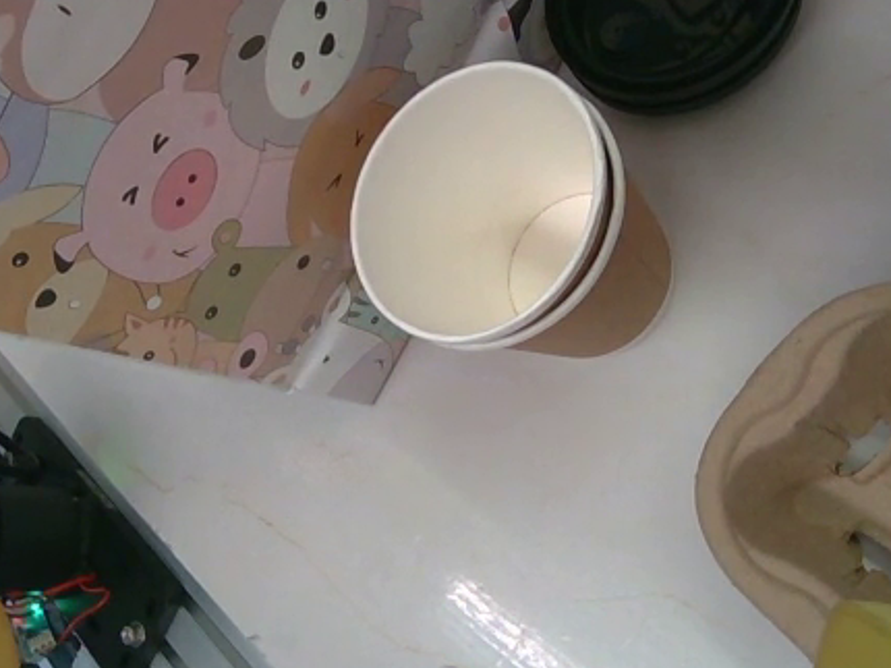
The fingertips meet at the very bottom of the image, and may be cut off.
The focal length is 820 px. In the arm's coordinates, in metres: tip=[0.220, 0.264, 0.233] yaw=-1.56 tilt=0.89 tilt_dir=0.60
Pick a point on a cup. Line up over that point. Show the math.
Cup: pixel (502, 227)
Spot straight below the gripper: (752, 588)
Error right in the picture ≈ -0.086 m
Error up in the picture ≈ 0.134 m
Picture right, in the arm's axes = (cos(yaw), sin(yaw)) = (cos(-1.56), sin(-1.56)) = (0.011, -1.000)
Picture up, in the arm's axes = (-sin(yaw), cos(yaw)) = (1.000, 0.011)
Move = error right × picture right + error up × picture up = -0.086 × (0.011, -1.000) + 0.134 × (1.000, 0.011) = (0.133, 0.087) m
Target = tip + move = (0.220, 0.264) + (0.133, 0.087) = (0.353, 0.351) m
Distance to move = √(0.133² + 0.087²) = 0.159 m
Lined up before the move (within 0.02 m)? 0.159 ≥ 0.02, so no
